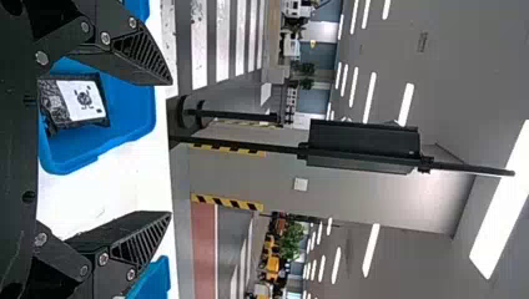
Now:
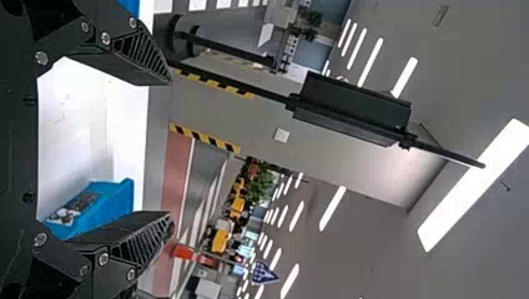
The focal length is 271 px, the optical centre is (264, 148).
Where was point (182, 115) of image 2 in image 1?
[202, 184]
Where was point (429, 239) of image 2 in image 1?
[486, 265]
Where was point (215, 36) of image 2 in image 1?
[220, 106]
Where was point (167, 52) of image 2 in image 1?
[180, 129]
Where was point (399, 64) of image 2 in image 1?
[398, 92]
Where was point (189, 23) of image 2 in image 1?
[194, 100]
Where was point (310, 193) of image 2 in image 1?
[344, 238]
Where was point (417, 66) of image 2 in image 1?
[415, 91]
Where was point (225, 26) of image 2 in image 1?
[227, 95]
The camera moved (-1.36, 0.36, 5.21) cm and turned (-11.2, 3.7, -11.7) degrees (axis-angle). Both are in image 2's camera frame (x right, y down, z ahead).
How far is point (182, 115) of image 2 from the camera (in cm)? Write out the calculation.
Match in image 1: (202, 184)
Lens distortion: small
With the camera's turn undone = (202, 184) rotated by (11.2, -3.7, 11.7) degrees = (183, 116)
Disparity in x = 183 - 182 = 1 px, too small to triangulate
Depth: about 274.9 cm
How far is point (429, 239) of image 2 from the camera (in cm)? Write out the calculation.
Match in image 1: (486, 265)
Lens distortion: small
With the camera's turn undone = (486, 265) rotated by (11.2, -3.7, 11.7) degrees = (424, 238)
Disparity in x = 424 - 429 = -5 px, too small to triangulate
Depth: about 234.1 cm
